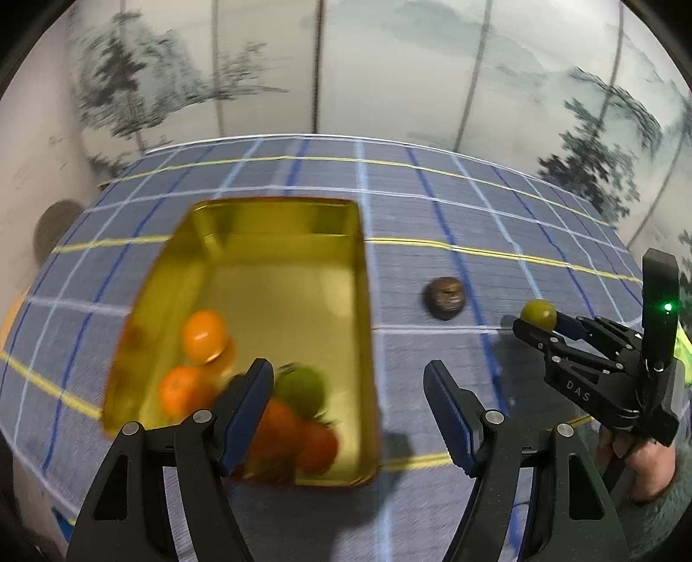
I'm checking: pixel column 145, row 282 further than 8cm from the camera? Yep.
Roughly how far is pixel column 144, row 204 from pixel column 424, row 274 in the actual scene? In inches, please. 16.7in.
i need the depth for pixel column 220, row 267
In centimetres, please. 24.4cm.
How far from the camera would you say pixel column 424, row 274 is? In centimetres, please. 26.0cm.
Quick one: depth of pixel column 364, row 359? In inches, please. 7.3in.
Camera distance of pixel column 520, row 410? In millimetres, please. 173mm.
